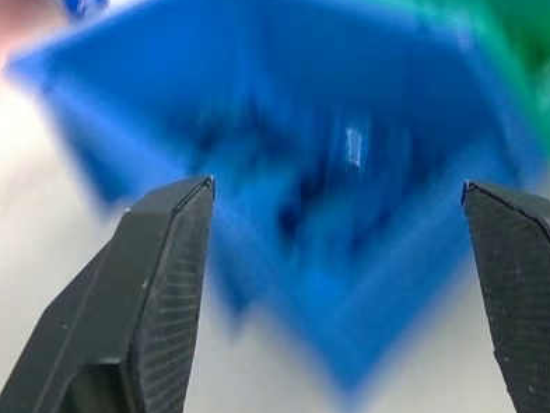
How far into the scene is the surface at (297, 105), counting from the camera (centimeters)?
=> 26.7 centimeters
Distance from the surface at (396, 245) to the surface at (297, 105) (centimeters)?
=> 13.3 centimeters
Which is closer to where the photo was taken from, the surface at (153, 207) or the surface at (475, 150)?
=> the surface at (153, 207)
Straight-line distance, the surface at (323, 156) to the surface at (238, 294) (centimeters)?
=> 7.8 centimeters
